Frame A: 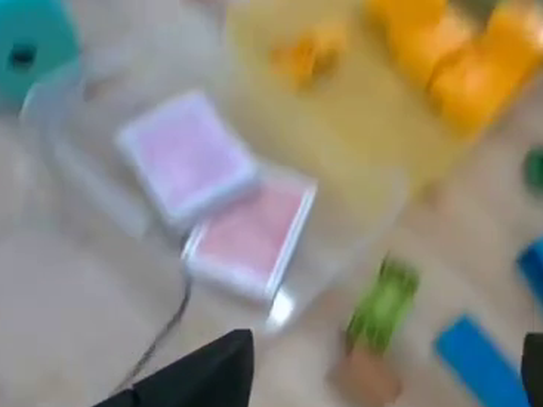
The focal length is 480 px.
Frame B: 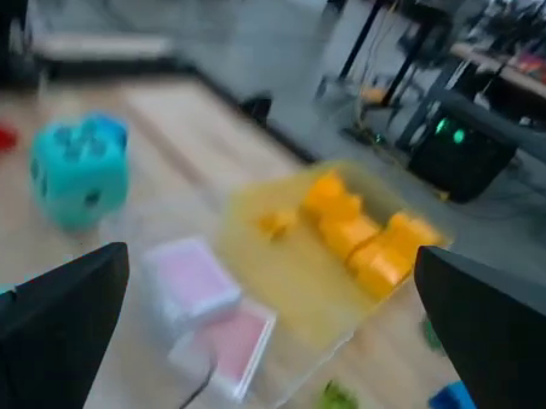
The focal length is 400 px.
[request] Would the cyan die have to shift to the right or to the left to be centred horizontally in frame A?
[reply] Right
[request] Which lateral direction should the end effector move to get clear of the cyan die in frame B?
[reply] Right
